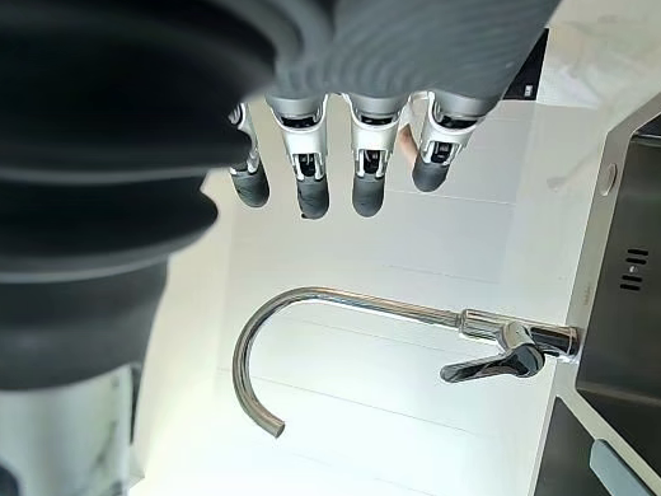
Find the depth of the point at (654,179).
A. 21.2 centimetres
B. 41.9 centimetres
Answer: B. 41.9 centimetres
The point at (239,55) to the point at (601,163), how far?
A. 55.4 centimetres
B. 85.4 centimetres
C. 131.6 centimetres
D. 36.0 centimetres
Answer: A. 55.4 centimetres
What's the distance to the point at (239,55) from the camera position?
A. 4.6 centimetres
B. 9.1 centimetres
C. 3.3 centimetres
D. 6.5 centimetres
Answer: D. 6.5 centimetres
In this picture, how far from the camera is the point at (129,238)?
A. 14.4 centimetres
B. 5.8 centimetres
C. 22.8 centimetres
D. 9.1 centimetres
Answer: B. 5.8 centimetres
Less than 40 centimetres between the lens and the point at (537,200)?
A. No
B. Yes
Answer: A. No
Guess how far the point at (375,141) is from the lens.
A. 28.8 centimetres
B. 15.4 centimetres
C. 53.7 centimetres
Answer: B. 15.4 centimetres
